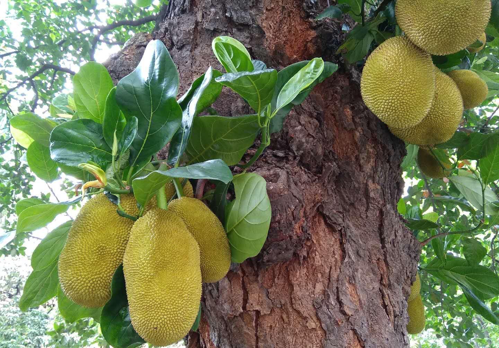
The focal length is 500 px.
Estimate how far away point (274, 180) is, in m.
1.10
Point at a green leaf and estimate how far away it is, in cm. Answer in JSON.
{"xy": [151, 101], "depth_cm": 92.7}
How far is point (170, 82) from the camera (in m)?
0.92
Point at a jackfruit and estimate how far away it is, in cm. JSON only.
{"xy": [162, 277], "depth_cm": 83.3}
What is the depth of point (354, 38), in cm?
127.5
